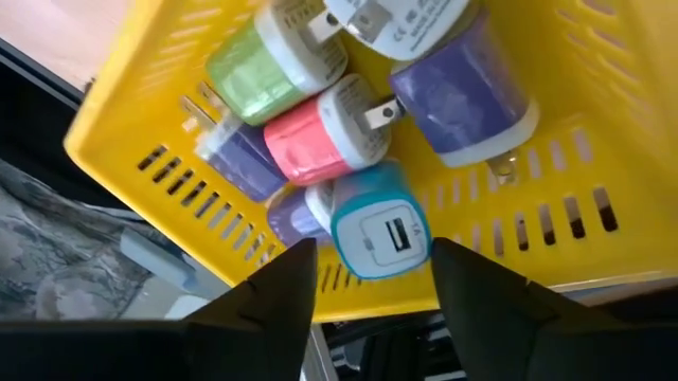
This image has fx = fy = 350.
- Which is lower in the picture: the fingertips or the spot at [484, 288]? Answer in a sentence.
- In the picture, the spot at [484, 288] appears lower than the fingertips.
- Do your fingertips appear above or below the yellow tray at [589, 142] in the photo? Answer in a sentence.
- The fingertips appear below the yellow tray at [589, 142] in the photo.
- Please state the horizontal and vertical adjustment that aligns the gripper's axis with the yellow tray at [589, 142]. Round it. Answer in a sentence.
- Depth aside, aligning with the yellow tray needs a move of 0.07m right and 0.03m up.
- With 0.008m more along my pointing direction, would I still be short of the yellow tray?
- yes
